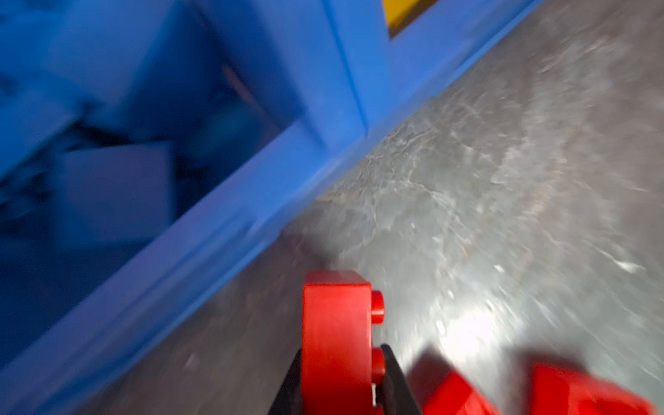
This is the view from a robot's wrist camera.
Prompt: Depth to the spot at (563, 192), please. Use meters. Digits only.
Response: 0.13

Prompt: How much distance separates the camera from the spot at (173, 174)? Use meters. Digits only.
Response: 0.10

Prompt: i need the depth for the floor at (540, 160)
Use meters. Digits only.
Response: 0.13

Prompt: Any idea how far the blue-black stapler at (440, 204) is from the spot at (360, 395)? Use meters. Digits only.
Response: not found

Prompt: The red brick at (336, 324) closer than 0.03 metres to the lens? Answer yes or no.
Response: no

